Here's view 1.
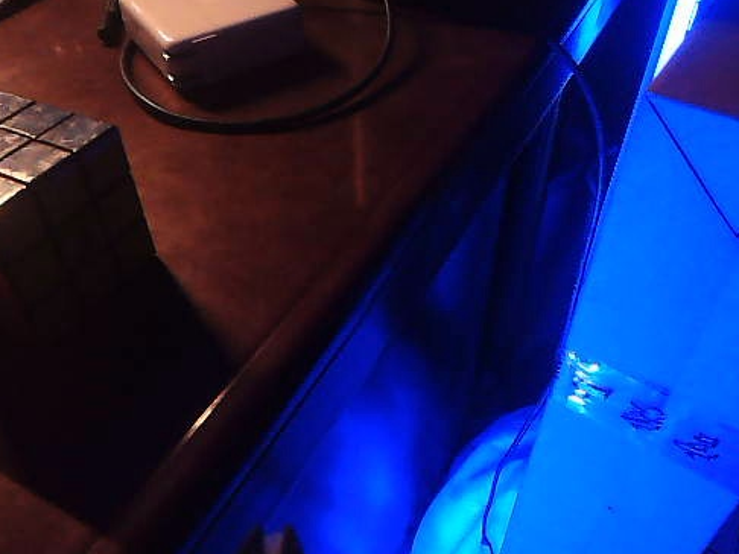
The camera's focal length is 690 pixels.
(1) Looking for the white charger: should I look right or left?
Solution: Left.
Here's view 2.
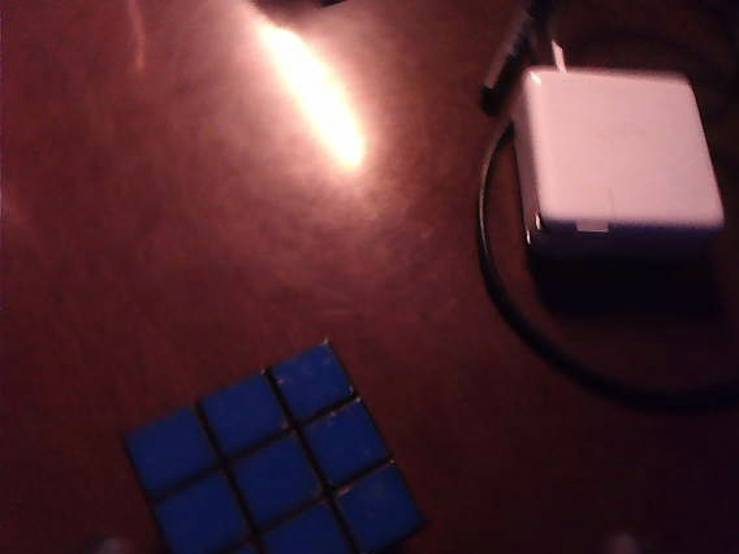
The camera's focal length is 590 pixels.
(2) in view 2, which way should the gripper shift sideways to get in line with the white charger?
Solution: Right.
